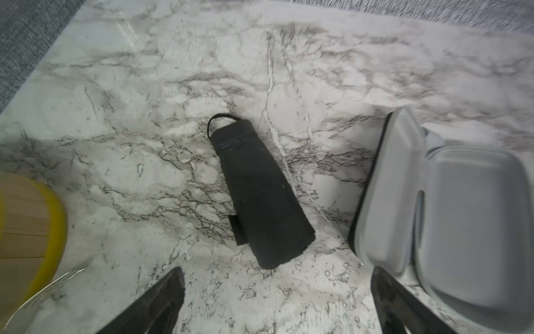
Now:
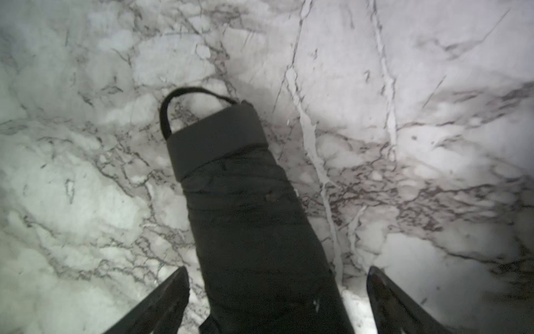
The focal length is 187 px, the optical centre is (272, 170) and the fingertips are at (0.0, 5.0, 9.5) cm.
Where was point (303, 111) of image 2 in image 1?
[271, 127]
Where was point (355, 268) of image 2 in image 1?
[302, 191]
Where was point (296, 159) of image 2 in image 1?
[270, 146]
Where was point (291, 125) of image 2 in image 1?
[267, 132]
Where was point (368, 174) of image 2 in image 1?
[302, 150]
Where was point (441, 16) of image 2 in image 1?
[322, 93]
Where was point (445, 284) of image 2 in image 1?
[341, 193]
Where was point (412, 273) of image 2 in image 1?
[327, 190]
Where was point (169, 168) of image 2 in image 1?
[204, 154]
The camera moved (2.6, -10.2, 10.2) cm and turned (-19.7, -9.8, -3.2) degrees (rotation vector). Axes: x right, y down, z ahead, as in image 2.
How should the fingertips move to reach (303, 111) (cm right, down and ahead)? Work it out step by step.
Match in image 1: (271, 127)
Lens distortion: small
Corrected for the turn = (271, 127) rotated by (19.7, 9.8, 3.2) degrees = (311, 50)
Shift in y = 50 − 111 = -61 px
Pixels from centre = 50 − 170 = -120 px
Depth = (focal length × move down − pixels from centre × move ahead) ÷ shift = (187 × (-10.2) − (-120) × 10.2) ÷ (-61) = (-1907.4 − (-1224)) ÷ (-61) = -683.4 ÷ (-61) = 11.2 cm
Right of the camera ≈ 1.9 cm
Down from the camera ≈ -3.3 cm
Offset = (right, down, depth) − fingertips = (1.9, -3.3, 11.2) − (0.0, 5.0, 9.5) = (1.9, -8.3, 1.7) cm
Between the fingers? no
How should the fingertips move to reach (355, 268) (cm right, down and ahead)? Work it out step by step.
Match in image 1: (302, 191)
Lens distortion: small
Corrected for the turn = (302, 191) rotated by (19.7, 9.8, 3.2) degrees = (338, 128)
Shift in y = 128 − 268 = -140 px
Pixels from centre = 128 − 170 = -42 px
Depth = (focal length × move down − pixels from centre × move ahead) ÷ shift = (187 × (-10.2) − (-42) × 10.2) ÷ (-140) = (-1907.4 − (-428.4)) ÷ (-140) = -1479 ÷ (-140) = 10.6 cm
Right of the camera ≈ 4.7 cm
Down from the camera ≈ 5.2 cm
Offset = (right, down, depth) − fingertips = (4.7, 5.2, 10.6) − (0.0, 5.0, 9.5) = (4.7, 0.2, 1.1) cm
Between the fingers? maybe
